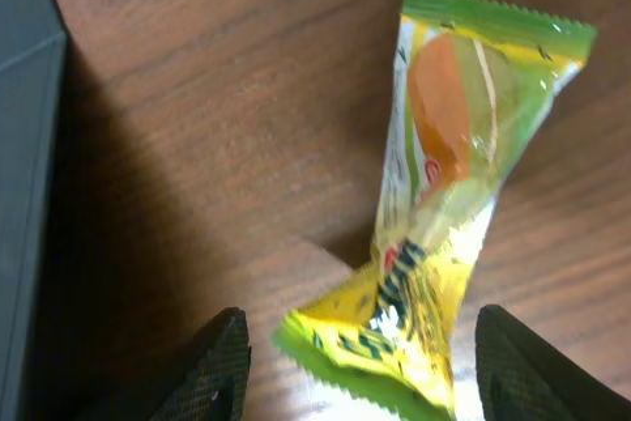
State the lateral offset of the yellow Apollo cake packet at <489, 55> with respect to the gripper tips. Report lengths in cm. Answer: Right 3.7 cm
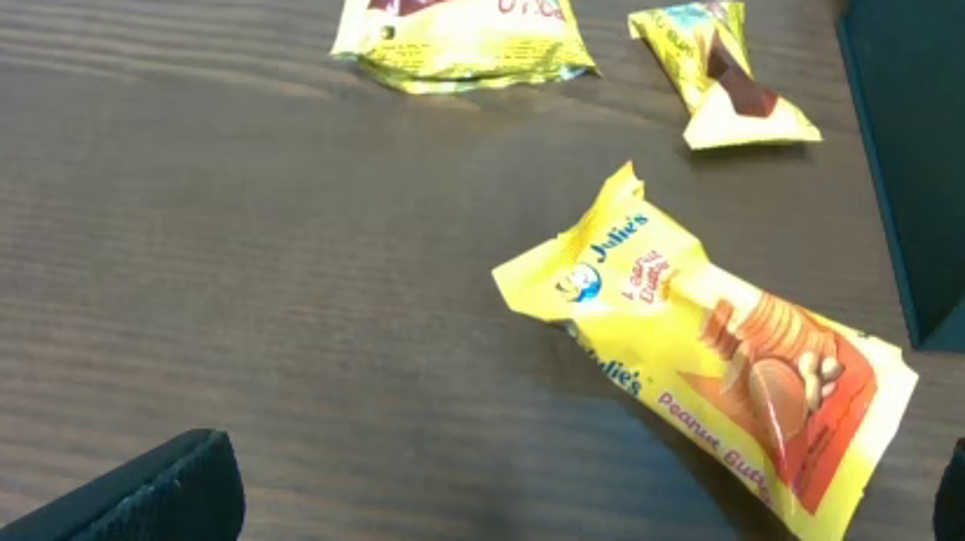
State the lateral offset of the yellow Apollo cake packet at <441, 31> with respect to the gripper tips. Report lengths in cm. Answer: Left 5.6 cm
